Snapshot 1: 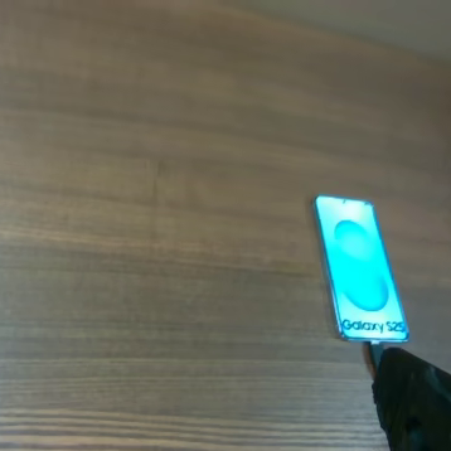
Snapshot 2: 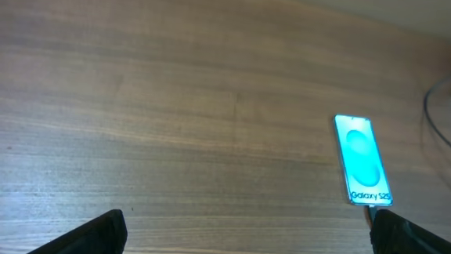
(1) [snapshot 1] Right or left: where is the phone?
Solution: right
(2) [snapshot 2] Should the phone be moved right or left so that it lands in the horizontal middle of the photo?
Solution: left
